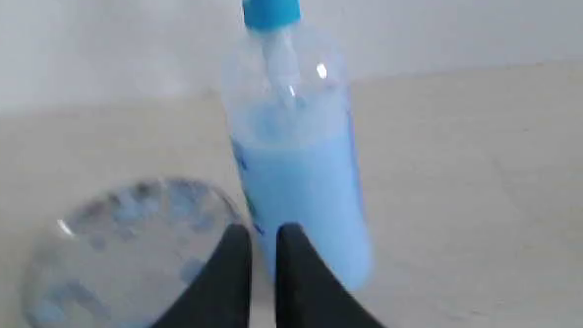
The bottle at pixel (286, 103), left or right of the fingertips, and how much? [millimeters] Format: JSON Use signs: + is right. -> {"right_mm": 15}
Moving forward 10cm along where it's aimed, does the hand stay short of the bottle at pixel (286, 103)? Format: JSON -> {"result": true}
